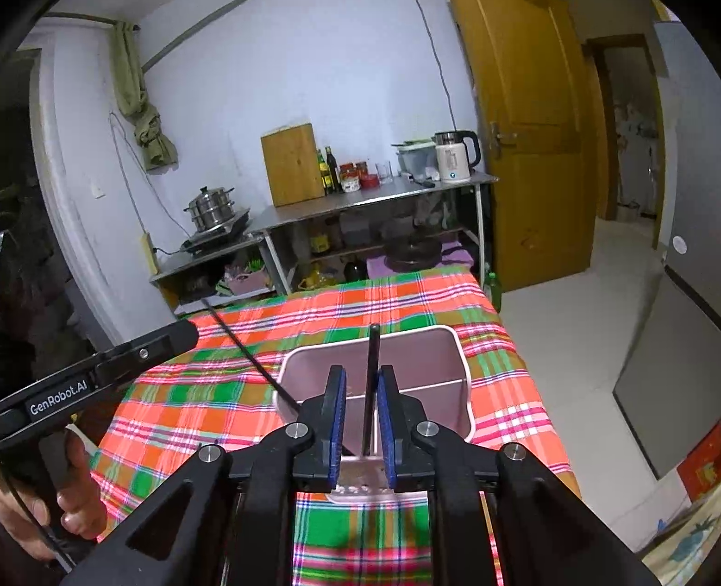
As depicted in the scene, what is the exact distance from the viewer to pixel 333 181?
1.493 m

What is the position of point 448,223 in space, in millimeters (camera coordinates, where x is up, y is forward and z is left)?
(398, 1541, -503)

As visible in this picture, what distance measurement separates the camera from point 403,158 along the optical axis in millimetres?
1416

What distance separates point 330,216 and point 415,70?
1006mm

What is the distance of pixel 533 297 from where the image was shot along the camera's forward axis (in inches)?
57.96

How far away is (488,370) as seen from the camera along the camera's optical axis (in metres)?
0.326

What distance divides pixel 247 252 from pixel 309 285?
0.405m

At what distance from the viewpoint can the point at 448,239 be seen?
58.06 inches

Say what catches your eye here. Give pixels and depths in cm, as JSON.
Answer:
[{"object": "pink utensil holder", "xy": [420, 362], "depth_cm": 24.3}]

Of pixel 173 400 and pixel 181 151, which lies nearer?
pixel 173 400

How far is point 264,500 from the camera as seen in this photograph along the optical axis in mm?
48

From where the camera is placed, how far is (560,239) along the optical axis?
1400 mm

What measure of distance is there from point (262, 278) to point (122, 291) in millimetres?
753

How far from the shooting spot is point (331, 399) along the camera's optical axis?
0.092 meters

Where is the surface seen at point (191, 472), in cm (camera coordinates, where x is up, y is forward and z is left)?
(-4.5, 5.2, 4.3)

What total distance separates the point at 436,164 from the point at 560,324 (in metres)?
1.060

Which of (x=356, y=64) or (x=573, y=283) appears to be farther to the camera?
(x=573, y=283)

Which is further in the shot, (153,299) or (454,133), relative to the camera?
(153,299)
